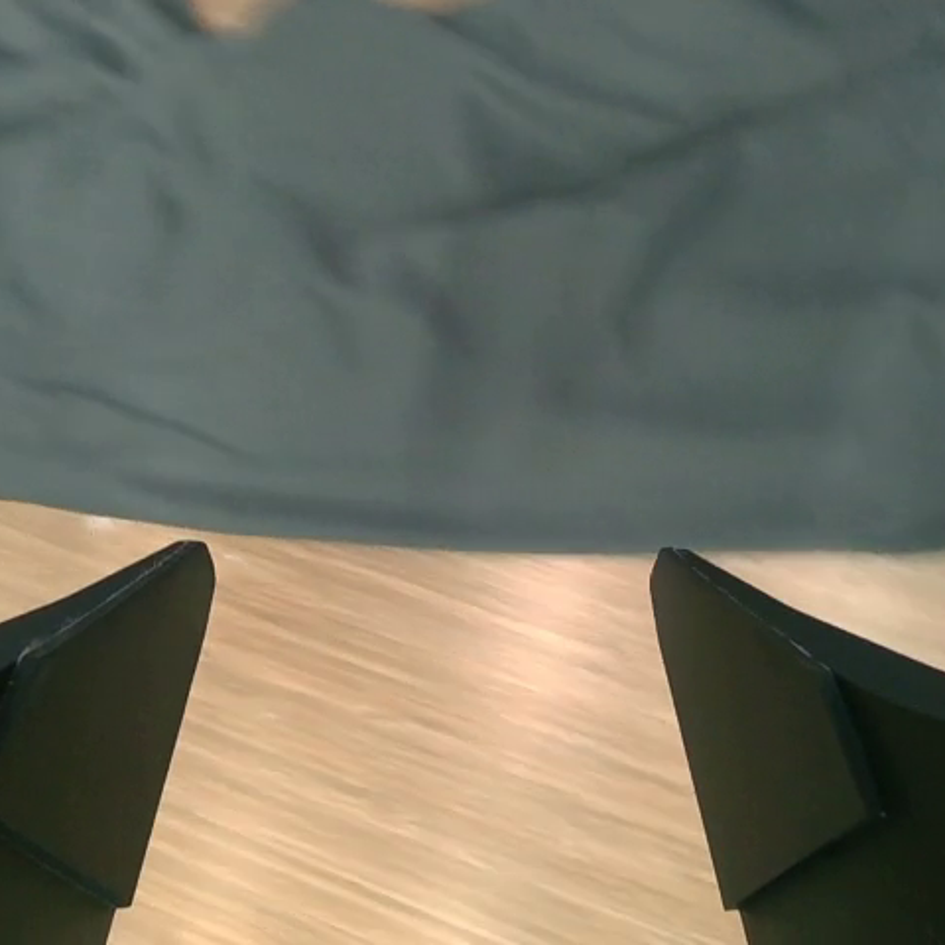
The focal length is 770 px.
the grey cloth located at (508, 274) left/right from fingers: Right 29 mm.
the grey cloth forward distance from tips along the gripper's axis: 173 mm.
